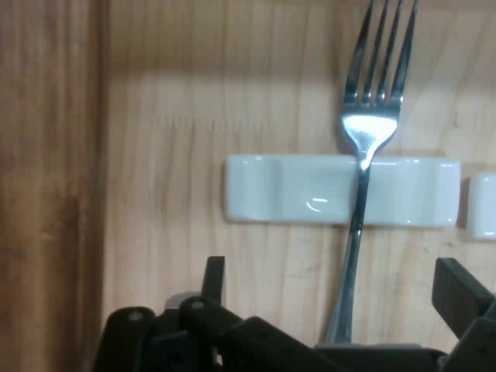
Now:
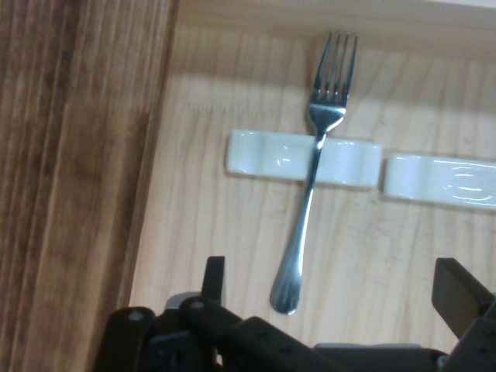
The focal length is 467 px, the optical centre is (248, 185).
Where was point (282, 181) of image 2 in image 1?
[311, 225]
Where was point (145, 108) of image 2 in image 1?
[70, 187]
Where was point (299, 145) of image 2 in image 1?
[332, 171]
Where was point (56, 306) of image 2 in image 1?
out of view
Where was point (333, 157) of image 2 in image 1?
[387, 186]
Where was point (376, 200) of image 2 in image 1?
[454, 241]
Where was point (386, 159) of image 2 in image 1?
[467, 179]
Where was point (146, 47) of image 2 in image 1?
[55, 70]
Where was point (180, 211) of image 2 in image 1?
[164, 280]
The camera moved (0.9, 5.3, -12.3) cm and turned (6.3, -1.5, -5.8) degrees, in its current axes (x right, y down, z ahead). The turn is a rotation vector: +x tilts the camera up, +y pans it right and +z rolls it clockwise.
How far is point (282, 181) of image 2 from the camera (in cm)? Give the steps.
Same point in image 1: (311, 225)
Lens distortion: small
With the camera's turn undone = (311, 225) rotated by (-6.3, 1.5, 5.8) degrees = (318, 285)
Shift in y = 285 - 181 = 104 px
Pixels from centre = 285 - 185 = 100 px
Depth = (focal length * move down - pixels from centre * move ahead) / shift = (467 * 5.3 - 100 * (-12.3)) / 104 = (2475.1 - (-1230)) / 104 = 3705.1 / 104 = 35.6 cm
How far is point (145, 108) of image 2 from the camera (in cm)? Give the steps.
Same point in image 1: (70, 187)
Lens distortion: small
With the camera's turn undone = (70, 187) rotated by (-6.3, 1.5, 5.8) degrees = (81, 221)
Shift in y = 221 - 108 = 113 px
Pixels from centre = 221 - 185 = 36 px
Depth = (focal length * move down - pixels from centre * move ahead) / shift = (467 * 5.3 - 36 * (-12.3)) / 113 = (2475.1 - (-442.8)) / 113 = 2917.9 / 113 = 25.8 cm
